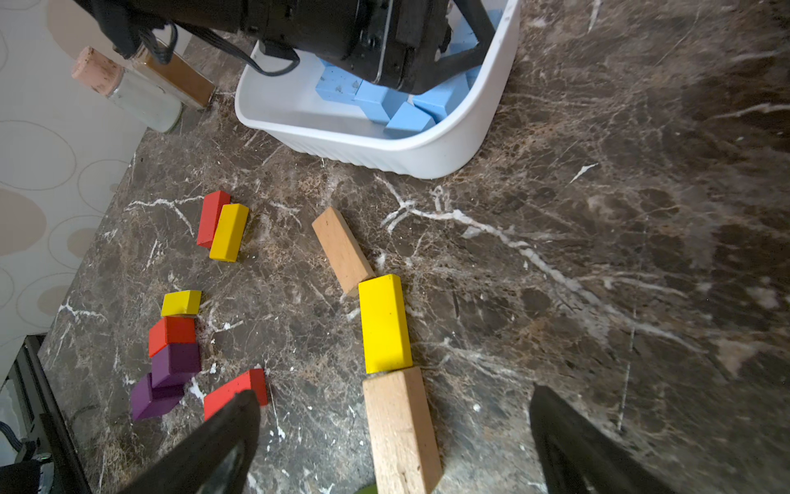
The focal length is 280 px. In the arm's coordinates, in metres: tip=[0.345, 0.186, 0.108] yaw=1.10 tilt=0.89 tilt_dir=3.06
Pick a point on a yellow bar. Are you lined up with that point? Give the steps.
Yellow bar: at (385, 325)
Where the gripper would land if it went straight down: (458, 379)
Offset right in the image ≈ -0.046 m
Offset up in the image ≈ 0.031 m
Image right, in the arm's axes = (cos(yaw), sin(yaw)) = (cos(1.10), sin(1.10)) = (0.454, 0.891)
Image up, in the arm's axes = (-sin(yaw), cos(yaw)) = (-0.891, 0.454)
Move = offset right * image right + offset up * image up = -0.046 * (0.454, 0.891) + 0.031 * (-0.891, 0.454) = (-0.049, -0.027) m
Goal = tip + move = (0.345, 0.186) + (-0.049, -0.027) = (0.296, 0.159) m
Length of the move = sqrt((-0.049)^2 + (-0.027)^2) = 0.056 m
Lined up (within 0.02 m)? 0.056 >= 0.02, so no
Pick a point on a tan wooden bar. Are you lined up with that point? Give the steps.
Tan wooden bar: at (402, 427)
Where the gripper would land if it went straight down: (458, 379)
Offset right in the image ≈ -0.027 m
Offset up in the image ≈ -0.023 m
Image right, in the arm's axes = (cos(yaw), sin(yaw)) = (cos(1.10), sin(1.10)) = (0.454, 0.891)
Image up, in the arm's axes = (-sin(yaw), cos(yaw)) = (-0.891, 0.454)
Move = offset right * image right + offset up * image up = -0.027 * (0.454, 0.891) + (-0.023) * (-0.891, 0.454) = (0.008, -0.034) m
Goal = tip + move = (0.345, 0.186) + (0.008, -0.034) = (0.353, 0.152) m
Length of the move = sqrt(0.008^2 + (-0.034)^2) = 0.035 m
Lined up (within 0.02 m)? 0.035 >= 0.02, so no
